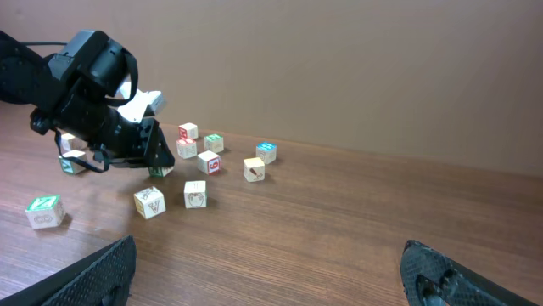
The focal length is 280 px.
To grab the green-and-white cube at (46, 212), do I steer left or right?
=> left
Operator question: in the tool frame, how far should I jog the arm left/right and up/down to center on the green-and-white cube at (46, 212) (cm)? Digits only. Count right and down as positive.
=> (-28.9, 14.6)
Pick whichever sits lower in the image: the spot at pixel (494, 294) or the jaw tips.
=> the spot at pixel (494, 294)
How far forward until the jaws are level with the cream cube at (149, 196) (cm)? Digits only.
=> 24.8
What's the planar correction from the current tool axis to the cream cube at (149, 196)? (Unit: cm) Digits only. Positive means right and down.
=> (-16.8, 14.4)
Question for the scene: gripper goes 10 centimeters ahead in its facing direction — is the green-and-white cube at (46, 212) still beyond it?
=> yes
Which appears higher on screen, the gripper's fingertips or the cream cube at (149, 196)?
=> the cream cube at (149, 196)
